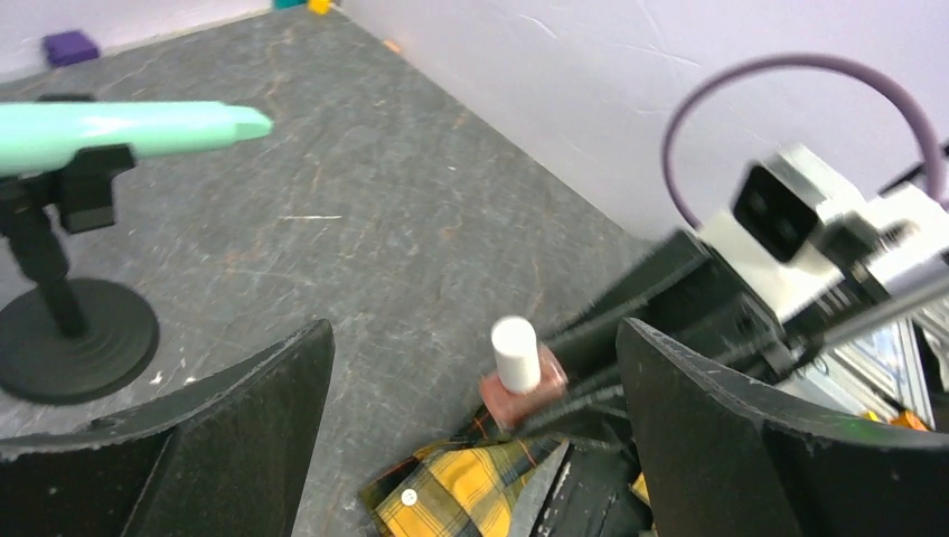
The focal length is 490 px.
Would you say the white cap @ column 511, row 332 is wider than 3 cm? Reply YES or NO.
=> NO
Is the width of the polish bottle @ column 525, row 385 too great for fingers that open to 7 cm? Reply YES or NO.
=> NO
